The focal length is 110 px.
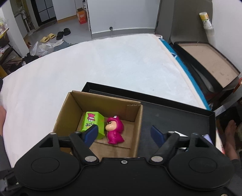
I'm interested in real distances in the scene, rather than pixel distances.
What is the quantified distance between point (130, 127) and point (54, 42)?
1721mm

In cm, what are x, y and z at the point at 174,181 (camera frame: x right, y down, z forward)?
(2.4, 3.9, 4.0)

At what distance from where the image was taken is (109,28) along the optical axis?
48.54 inches

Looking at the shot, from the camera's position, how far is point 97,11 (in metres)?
0.987

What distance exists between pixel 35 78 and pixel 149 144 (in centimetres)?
50.5

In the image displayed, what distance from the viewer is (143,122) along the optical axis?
284mm

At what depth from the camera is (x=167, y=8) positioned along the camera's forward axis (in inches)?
35.32

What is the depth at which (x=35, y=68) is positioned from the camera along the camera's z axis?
1.330 feet

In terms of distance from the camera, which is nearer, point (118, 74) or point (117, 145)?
point (117, 145)

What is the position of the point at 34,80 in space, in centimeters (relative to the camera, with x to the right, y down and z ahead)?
(-39.2, -8.6, 37.0)

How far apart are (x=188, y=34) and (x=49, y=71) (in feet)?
2.632

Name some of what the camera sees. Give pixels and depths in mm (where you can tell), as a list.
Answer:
- magenta figurine (115, 131): 234 mm
- bottle (205, 19)
- black tray (174, 110): 301 mm
- green block toy (92, 123)
- brown cardboard box (136, 119)

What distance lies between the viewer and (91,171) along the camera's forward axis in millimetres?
49

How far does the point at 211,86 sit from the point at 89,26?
1588 millimetres

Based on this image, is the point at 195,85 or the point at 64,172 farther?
the point at 195,85

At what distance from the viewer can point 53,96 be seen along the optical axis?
329mm

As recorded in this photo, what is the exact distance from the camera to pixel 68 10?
1.542m

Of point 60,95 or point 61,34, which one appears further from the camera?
point 61,34
